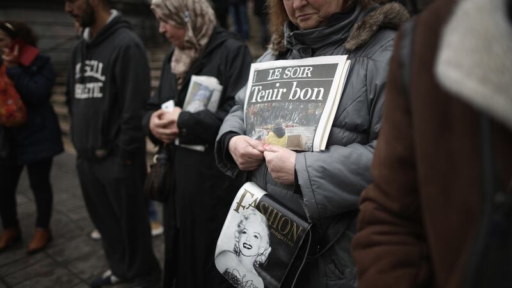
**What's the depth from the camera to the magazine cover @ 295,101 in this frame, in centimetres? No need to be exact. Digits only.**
110

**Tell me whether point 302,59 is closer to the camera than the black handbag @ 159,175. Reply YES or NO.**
YES

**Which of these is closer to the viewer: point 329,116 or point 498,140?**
point 498,140

